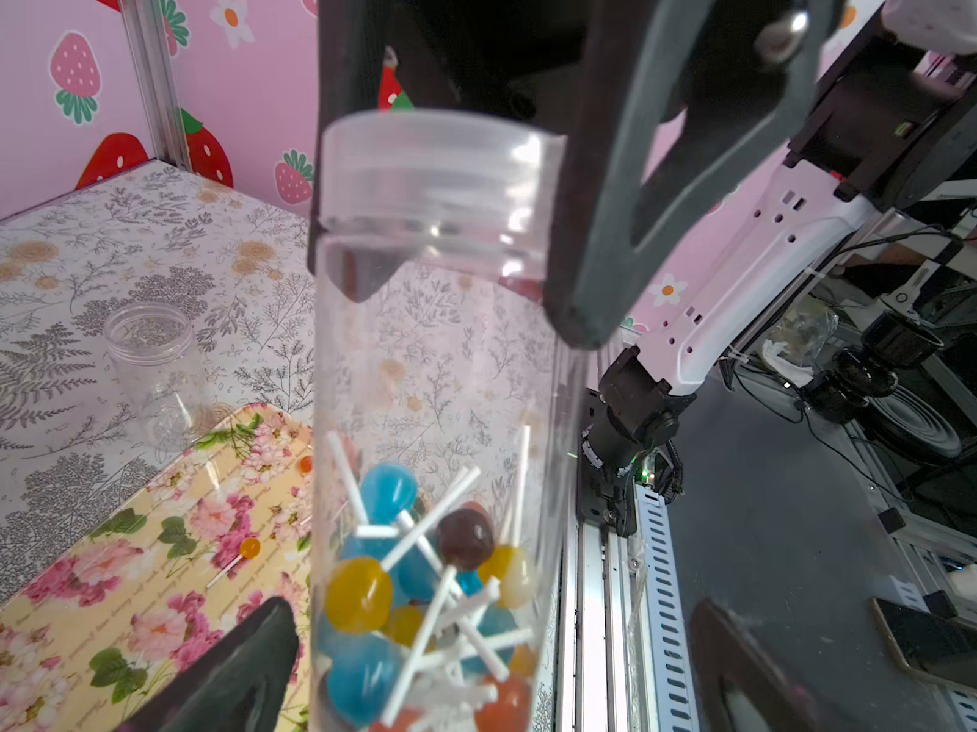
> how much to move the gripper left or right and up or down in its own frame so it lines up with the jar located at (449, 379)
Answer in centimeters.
0.9 cm to the left and 5.4 cm up
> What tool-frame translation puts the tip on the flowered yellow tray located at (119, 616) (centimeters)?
26.2 cm to the left, 17.6 cm down and 12.0 cm forward
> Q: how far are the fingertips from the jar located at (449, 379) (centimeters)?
5.5 cm
